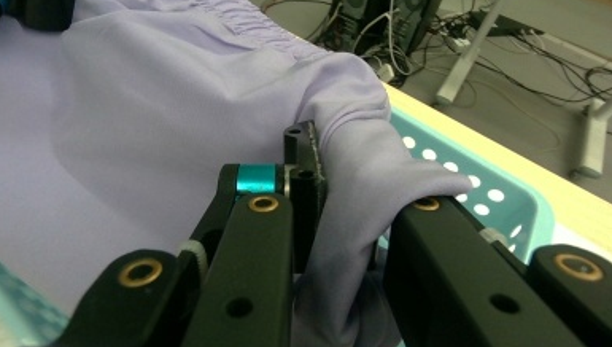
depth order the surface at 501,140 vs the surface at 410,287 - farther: surface at 501,140
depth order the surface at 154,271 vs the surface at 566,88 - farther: surface at 566,88
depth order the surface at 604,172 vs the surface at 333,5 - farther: surface at 333,5
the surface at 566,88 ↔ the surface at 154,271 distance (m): 2.0
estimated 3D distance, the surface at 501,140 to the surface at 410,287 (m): 1.5
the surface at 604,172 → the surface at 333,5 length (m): 1.2
